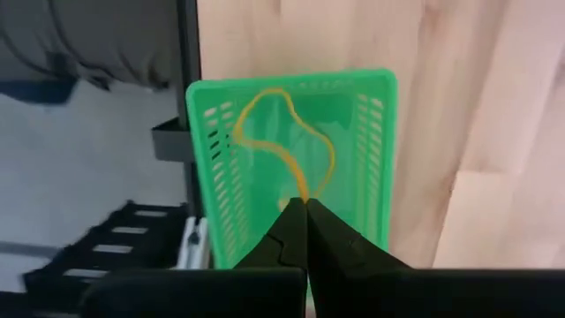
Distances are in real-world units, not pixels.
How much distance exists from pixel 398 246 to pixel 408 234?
0.014m

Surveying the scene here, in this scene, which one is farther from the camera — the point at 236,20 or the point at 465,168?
the point at 465,168

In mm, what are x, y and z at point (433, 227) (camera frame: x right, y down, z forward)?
(127, 54, 237)

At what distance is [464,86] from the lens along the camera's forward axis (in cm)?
19.7

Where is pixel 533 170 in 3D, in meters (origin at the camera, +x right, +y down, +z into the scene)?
(0.189, 0.006, 0.212)

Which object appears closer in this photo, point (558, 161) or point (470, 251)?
point (558, 161)

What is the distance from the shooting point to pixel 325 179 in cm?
22.7

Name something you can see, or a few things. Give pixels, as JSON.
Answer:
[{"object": "black frame rail", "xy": [181, 105]}, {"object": "orange rubber band", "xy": [284, 155]}, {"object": "green mesh tray", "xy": [375, 151]}]

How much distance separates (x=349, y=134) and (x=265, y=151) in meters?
0.065

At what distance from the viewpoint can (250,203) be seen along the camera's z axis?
24.3cm

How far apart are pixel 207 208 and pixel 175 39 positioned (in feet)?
0.401

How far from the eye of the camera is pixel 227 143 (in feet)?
0.667

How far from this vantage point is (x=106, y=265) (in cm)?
33.2

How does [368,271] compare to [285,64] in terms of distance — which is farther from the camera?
[285,64]

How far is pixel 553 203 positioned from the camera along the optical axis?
0.720ft

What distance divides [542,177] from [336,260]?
23.5 centimetres

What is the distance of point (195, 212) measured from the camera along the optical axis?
25.1 centimetres

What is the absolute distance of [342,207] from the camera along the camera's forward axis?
23.4cm
